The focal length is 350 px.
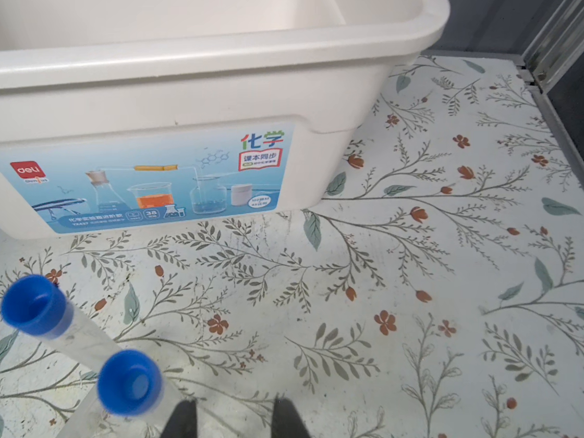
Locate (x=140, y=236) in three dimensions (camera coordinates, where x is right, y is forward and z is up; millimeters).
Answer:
(-131, 283, -14)

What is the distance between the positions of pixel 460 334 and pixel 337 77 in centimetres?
20.4

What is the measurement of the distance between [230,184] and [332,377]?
14.6 centimetres

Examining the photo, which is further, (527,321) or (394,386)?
(527,321)

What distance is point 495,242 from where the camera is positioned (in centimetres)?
33.5

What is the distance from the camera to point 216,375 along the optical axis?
0.790ft

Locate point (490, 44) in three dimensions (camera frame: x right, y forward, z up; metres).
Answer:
(0.255, 0.513, 0.216)

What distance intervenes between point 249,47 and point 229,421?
0.693 feet

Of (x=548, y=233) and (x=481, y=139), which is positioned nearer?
(x=548, y=233)

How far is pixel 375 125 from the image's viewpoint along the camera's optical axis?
39.1 centimetres

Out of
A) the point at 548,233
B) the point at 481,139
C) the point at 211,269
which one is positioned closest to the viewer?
the point at 211,269

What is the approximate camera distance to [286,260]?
0.966 ft

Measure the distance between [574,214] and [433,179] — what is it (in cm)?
12.2

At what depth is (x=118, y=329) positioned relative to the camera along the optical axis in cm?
24.4

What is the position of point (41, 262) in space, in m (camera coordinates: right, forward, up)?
(-0.206, 0.258, -0.033)

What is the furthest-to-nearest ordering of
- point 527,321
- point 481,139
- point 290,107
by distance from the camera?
point 481,139, point 527,321, point 290,107

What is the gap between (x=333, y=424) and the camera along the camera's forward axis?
240 mm

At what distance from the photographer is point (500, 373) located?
27.7cm

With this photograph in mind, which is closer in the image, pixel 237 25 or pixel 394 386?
pixel 394 386

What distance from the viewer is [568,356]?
291 mm

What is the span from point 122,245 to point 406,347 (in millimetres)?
235

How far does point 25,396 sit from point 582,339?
0.403 meters

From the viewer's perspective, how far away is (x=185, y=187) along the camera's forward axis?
0.776 feet
